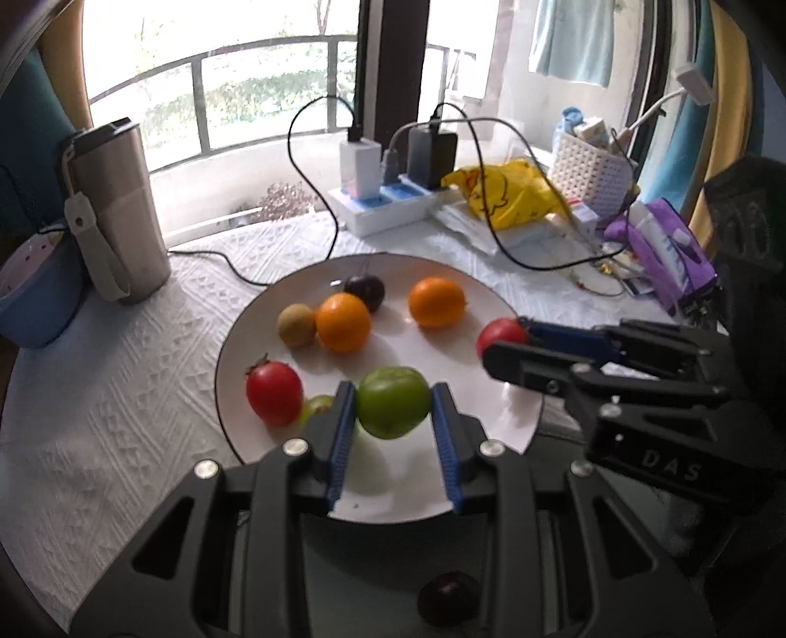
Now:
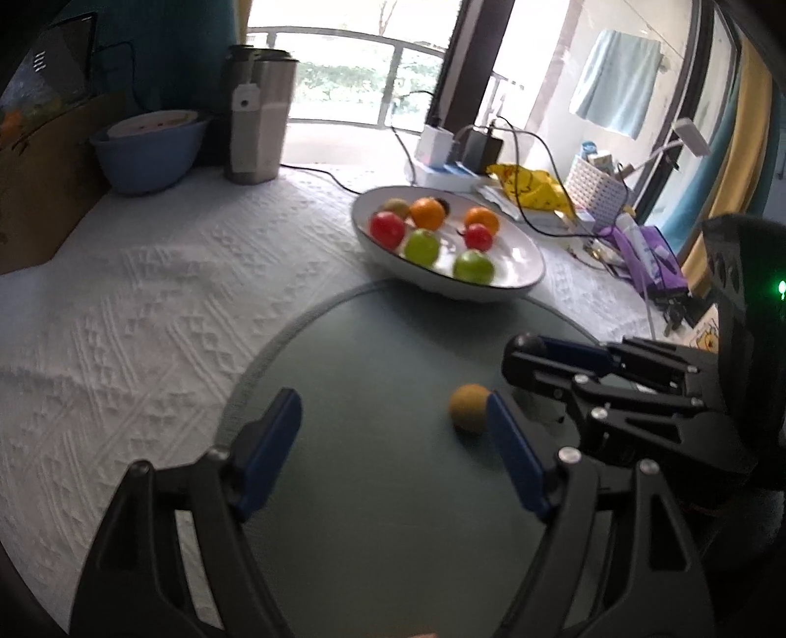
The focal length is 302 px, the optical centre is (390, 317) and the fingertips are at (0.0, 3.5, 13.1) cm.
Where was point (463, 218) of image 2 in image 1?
[406, 295]
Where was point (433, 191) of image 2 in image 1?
[357, 262]
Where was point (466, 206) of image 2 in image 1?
[409, 276]
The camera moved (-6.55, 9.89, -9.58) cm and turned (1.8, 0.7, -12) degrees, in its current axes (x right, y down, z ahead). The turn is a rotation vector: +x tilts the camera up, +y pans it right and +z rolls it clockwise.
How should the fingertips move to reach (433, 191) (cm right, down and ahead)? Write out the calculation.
Match in image 1: (357, 262)
Lens distortion: too large to triangulate
Estimated depth ≈ 30.9 cm
Right of the camera ≈ 4.6 cm
Down from the camera ≈ -13.8 cm
From the fingertips = (right, down, depth) − fingertips = (4.6, -13.8, 30.9) − (0.0, 3.5, 13.1) = (4.6, -17.3, 17.8) cm
Would the fingertips close on that exact spot? no
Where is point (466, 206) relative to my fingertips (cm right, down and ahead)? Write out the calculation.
Match in image 1: (409, 276)
Lens distortion: too large to triangulate
Estimated depth ≈ 31.0 cm
Right of the camera ≈ 8.4 cm
Down from the camera ≈ -12.2 cm
From the fingertips = (right, down, depth) − fingertips = (8.4, -12.2, 31.0) − (0.0, 3.5, 13.1) = (8.4, -15.7, 17.9) cm
Would the fingertips close on that exact spot? no
